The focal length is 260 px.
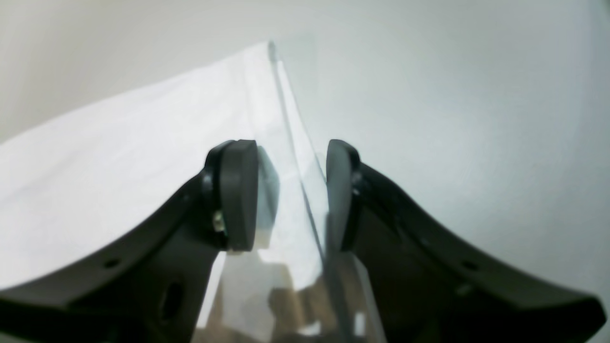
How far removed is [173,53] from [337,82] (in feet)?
0.346

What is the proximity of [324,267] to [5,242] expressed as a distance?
0.190 meters

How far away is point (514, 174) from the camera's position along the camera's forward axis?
12.3 centimetres

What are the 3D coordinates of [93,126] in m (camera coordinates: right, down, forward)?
(-0.131, -0.028, 0.161)

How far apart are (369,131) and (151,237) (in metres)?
0.107

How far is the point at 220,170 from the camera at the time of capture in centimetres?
8.6

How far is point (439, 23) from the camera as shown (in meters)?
0.143

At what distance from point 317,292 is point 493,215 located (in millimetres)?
90

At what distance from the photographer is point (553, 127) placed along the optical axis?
0.125 m

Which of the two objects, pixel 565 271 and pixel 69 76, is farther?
pixel 69 76

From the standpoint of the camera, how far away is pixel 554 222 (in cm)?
11.7

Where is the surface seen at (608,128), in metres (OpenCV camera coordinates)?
(0.142, -0.020, 0.119)

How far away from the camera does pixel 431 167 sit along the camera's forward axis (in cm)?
12.7

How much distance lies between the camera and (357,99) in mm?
139

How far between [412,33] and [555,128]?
85 millimetres

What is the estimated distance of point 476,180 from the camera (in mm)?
124

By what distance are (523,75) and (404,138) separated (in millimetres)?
70

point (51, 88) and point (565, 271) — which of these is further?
point (51, 88)

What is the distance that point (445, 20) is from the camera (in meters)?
0.143

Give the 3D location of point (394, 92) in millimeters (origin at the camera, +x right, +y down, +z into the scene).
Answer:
(47, -42, 137)
